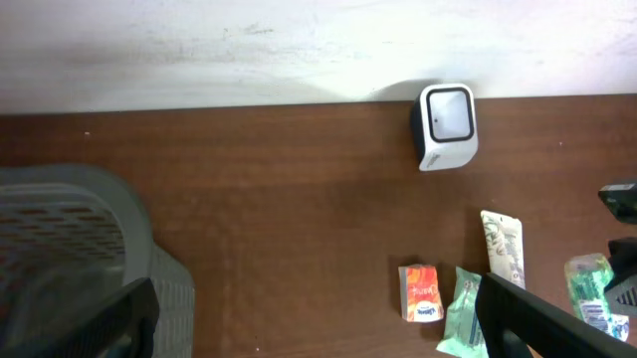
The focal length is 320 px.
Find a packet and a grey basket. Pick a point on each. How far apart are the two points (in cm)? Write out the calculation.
Packet: at (421, 303), depth ≈ 45.9 cm
Grey basket: at (78, 248), depth ≈ 39.4 cm
Difference in the image plane ≈ 45.2 cm
Depth difference = 45.9 - 39.4 = 6.5 cm
Total distance = √(difference in the image plane² + depth difference²) = √(45.2² + 6.5²) = 45.7 cm
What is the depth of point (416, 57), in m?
0.501
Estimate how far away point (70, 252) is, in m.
0.411
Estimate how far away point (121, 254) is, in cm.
44.0
